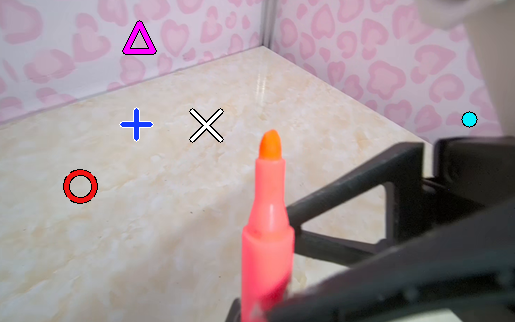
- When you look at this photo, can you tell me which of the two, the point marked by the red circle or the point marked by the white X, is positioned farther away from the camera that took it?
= point marked by the white X
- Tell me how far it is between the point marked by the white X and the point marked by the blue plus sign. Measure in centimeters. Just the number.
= 12.5
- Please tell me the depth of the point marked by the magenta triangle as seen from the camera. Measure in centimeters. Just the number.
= 52.8
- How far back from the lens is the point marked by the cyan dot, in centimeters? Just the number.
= 48.5
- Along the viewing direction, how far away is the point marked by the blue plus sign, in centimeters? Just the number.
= 44.6
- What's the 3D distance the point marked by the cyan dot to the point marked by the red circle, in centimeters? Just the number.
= 71.8
